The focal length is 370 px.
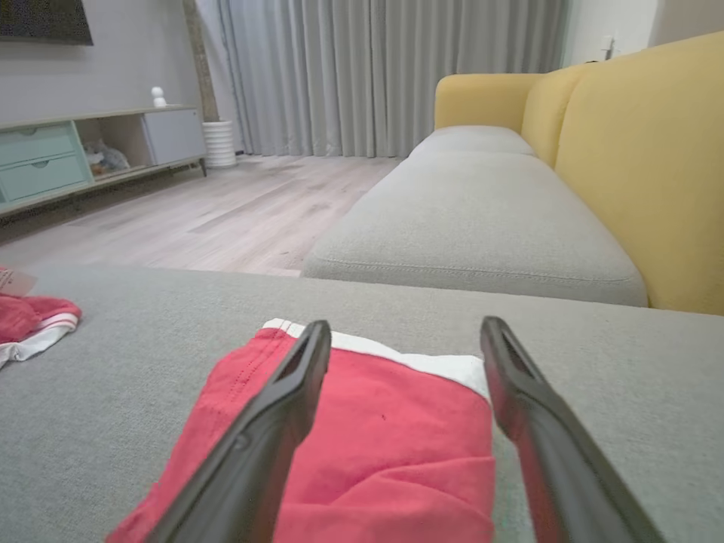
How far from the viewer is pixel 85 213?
2.27 meters

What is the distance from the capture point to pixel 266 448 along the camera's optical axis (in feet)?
0.23

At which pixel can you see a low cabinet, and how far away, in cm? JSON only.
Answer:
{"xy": [45, 157], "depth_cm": 196.5}

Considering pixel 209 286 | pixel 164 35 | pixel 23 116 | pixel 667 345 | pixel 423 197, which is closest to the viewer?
pixel 667 345

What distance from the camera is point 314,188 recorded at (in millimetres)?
2557

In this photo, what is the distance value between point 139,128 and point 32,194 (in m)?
0.82

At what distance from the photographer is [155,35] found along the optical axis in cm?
294.2

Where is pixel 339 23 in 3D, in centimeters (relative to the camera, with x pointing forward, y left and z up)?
(333.3, 18.0, 209.2)

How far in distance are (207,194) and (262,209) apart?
59.3cm

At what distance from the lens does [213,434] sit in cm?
18.1

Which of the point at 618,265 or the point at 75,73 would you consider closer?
the point at 618,265

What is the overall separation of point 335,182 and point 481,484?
104.84 inches

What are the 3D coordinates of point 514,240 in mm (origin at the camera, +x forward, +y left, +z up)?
(590, -248, 50)

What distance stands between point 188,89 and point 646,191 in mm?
3548

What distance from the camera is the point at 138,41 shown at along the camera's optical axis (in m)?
2.82

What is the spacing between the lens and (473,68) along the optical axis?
318.5 centimetres

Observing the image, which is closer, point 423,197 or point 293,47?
point 423,197

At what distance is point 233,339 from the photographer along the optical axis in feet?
1.08
